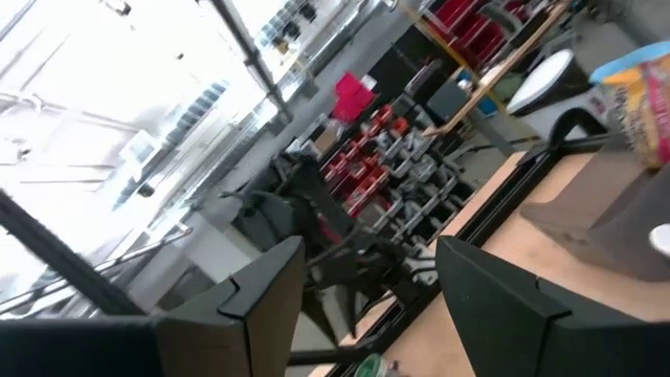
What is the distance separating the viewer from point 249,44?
9.222 feet

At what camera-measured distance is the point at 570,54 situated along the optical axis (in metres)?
1.876

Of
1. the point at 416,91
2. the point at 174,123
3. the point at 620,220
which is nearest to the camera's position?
the point at 620,220

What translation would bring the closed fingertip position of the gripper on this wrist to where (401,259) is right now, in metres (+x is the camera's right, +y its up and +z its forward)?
(0.105, -0.103, 0.495)

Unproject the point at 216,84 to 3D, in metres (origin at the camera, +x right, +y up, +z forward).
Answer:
(-1.414, 1.250, 3.957)

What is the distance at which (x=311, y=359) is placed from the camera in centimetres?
58.7

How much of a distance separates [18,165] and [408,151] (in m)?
3.200

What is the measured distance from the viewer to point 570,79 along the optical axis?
179.6cm

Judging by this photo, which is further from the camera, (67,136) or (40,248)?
(67,136)

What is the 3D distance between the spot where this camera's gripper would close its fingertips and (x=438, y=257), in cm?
2.1

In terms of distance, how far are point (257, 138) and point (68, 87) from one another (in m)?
2.590

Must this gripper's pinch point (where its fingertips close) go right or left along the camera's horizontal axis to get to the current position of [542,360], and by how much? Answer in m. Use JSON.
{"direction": "right", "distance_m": 0.026}

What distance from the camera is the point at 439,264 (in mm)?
103

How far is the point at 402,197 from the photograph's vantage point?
2.213 m

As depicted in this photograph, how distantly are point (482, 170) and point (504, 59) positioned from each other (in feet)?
4.322

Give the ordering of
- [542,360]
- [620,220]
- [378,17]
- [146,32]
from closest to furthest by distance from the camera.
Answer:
[542,360] < [620,220] < [146,32] < [378,17]

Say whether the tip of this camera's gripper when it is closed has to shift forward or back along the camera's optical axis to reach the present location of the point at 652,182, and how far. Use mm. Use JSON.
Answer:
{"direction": "forward", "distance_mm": 168}

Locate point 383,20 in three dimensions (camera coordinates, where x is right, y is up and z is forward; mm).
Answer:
(692, 2506, 4954)

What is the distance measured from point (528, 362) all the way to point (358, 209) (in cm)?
219.3

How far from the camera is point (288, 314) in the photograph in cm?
8.4

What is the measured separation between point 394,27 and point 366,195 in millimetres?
3709

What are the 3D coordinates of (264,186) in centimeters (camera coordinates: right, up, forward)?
(-10.3, 0.6, 48.2)

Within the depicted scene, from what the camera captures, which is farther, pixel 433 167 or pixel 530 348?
pixel 433 167

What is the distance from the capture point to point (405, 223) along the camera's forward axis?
2.182 m

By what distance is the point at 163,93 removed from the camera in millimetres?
3684

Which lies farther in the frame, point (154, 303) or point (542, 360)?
point (154, 303)

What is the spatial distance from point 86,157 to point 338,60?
11.215ft
